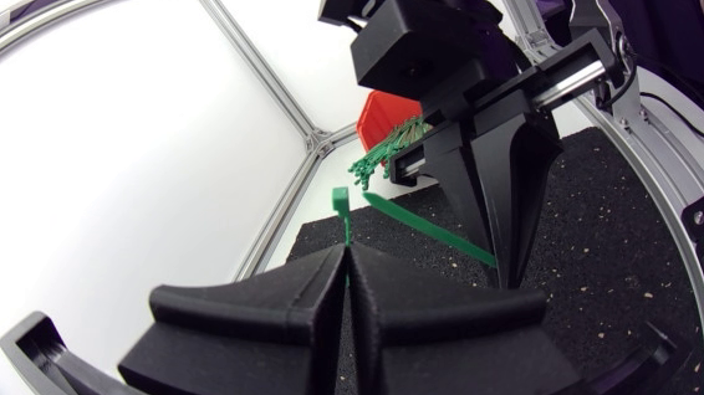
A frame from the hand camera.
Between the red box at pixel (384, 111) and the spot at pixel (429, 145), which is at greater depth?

red box at pixel (384, 111)

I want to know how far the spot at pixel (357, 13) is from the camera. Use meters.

0.143

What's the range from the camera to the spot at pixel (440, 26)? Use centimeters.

10.2

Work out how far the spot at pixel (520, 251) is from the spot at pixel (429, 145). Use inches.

3.0

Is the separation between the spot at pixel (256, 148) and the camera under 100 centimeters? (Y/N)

Y

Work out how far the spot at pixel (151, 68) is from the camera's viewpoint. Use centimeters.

48.1

